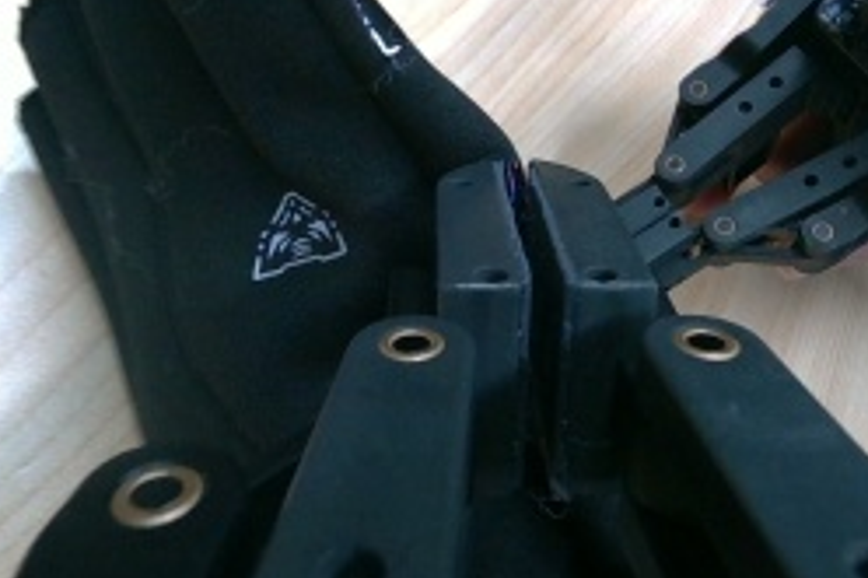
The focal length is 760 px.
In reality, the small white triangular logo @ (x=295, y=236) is 0.014 m wide.
